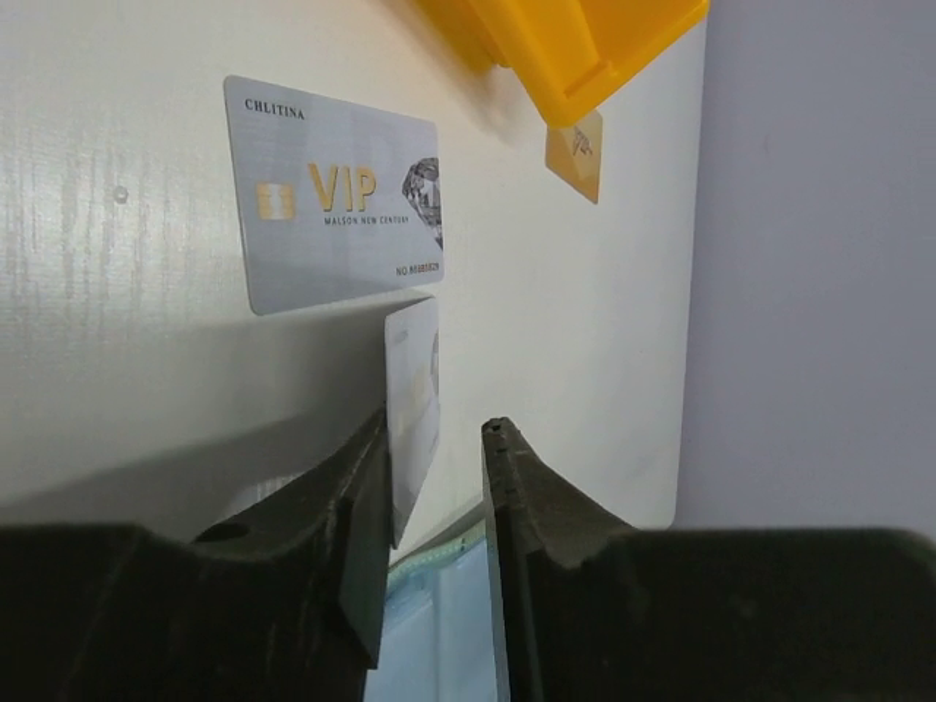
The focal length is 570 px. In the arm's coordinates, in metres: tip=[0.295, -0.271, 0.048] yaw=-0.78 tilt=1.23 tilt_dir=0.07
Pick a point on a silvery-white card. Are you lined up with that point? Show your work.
Silvery-white card: at (337, 179)
Going straight down, the gripper lands at: (344, 418)
Offset right in the picture ≈ -0.003 m
Offset up in the picture ≈ 0.067 m
Picture right, in the arm's axes = (cos(yaw), sin(yaw)) = (cos(-0.78), sin(-0.78)) = (0.711, -0.703)
Picture up, in the arm's axes = (-sin(yaw), cos(yaw)) = (0.703, 0.711)
Move = offset right × picture right + offset up × picture up = -0.003 × (0.711, -0.703) + 0.067 × (0.703, 0.711) = (0.045, 0.050) m
New position = tip + move = (0.295, -0.271) + (0.045, 0.050) = (0.340, -0.221) m
Length of the move = √(0.045² + 0.050²) = 0.067 m
Lined up (within 0.02 m)? 0.067 ≥ 0.02, so no
